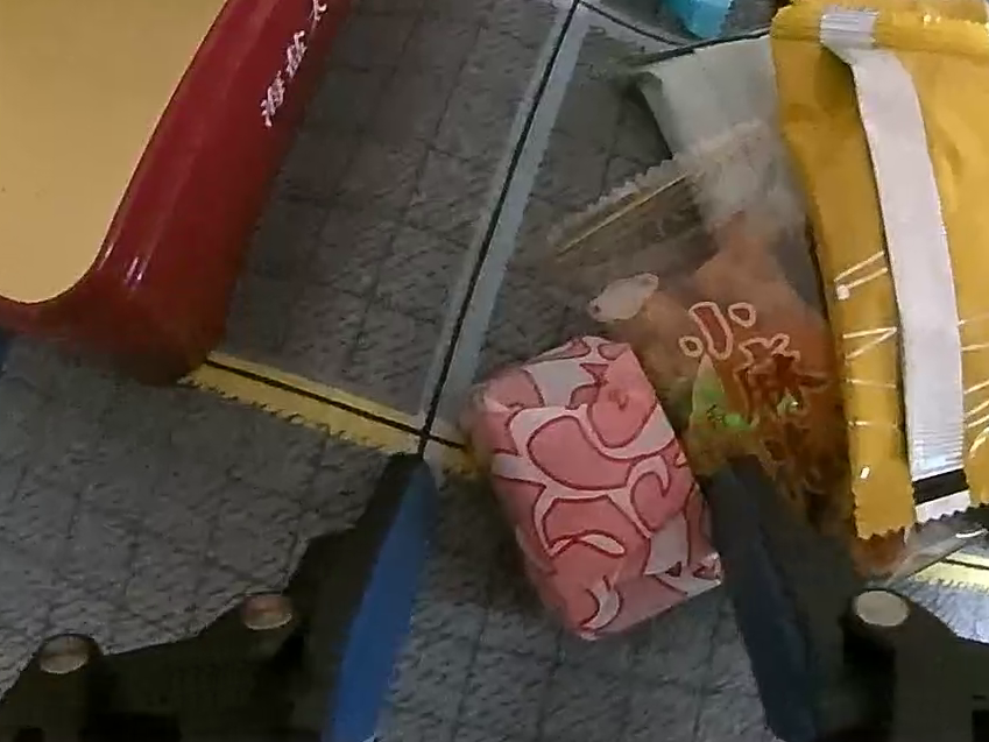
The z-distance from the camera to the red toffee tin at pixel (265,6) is 108 mm.
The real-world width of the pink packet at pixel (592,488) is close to 33 mm.
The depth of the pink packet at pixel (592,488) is 116 mm.
